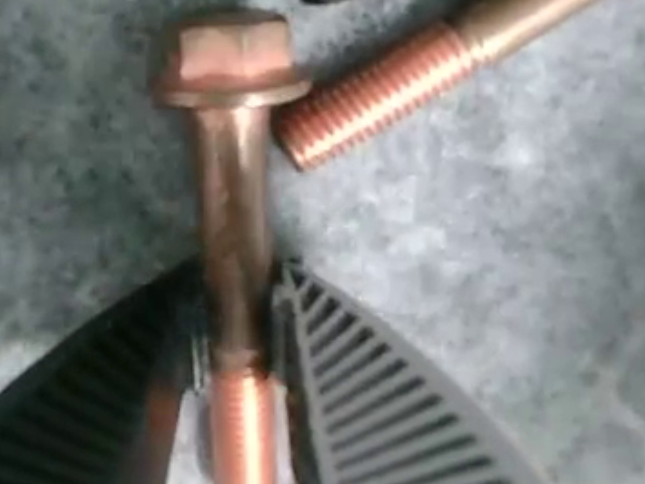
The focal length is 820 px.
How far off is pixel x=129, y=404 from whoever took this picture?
10.0 centimetres
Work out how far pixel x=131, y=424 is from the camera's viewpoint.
9.7 centimetres
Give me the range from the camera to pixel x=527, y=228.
13.0 centimetres
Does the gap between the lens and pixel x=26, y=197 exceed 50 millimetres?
yep
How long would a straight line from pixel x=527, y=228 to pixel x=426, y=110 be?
2.6 centimetres
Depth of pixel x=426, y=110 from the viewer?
12.0 centimetres
